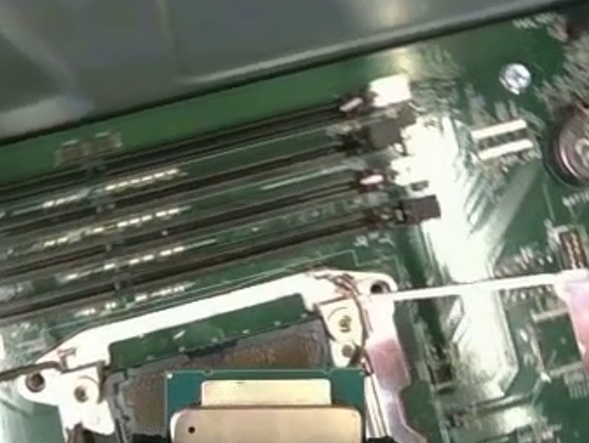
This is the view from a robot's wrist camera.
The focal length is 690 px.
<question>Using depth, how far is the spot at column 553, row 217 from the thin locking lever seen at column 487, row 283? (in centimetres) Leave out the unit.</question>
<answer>2.6</answer>
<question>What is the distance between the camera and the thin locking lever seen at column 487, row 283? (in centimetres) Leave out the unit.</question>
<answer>19.4</answer>
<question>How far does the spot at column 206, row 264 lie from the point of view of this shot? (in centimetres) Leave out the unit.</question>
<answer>18.3</answer>
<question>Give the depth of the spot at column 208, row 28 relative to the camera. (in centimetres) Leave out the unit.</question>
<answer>13.4</answer>
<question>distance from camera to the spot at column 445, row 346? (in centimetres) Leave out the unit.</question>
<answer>19.2</answer>
